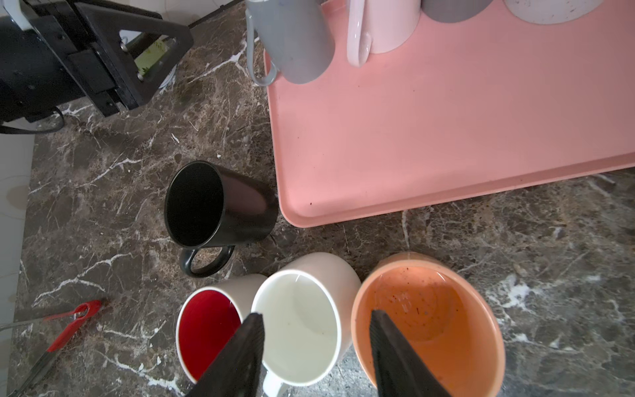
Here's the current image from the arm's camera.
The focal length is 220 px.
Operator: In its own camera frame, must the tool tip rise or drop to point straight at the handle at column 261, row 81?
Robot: Up.
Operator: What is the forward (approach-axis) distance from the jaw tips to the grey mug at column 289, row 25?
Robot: 21.6 centimeters.
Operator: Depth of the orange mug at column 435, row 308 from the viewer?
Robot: 21.1 centimeters.
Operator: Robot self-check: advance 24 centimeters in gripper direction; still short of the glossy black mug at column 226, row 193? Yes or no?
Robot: No.
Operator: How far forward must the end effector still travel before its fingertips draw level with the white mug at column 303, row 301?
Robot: 11.9 centimeters.
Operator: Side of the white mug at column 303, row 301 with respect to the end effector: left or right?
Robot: Left.
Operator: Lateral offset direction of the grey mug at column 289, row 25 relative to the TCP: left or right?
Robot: Left.
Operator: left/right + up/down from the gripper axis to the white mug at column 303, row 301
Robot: Left 1.4 centimeters; down 13.2 centimeters.
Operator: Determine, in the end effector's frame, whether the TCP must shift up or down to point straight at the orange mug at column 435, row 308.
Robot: Down.
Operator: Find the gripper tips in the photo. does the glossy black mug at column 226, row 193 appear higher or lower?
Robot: Higher.
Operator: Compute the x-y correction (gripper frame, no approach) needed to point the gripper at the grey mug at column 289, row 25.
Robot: Left 2.5 centimeters; up 13.2 centimeters.
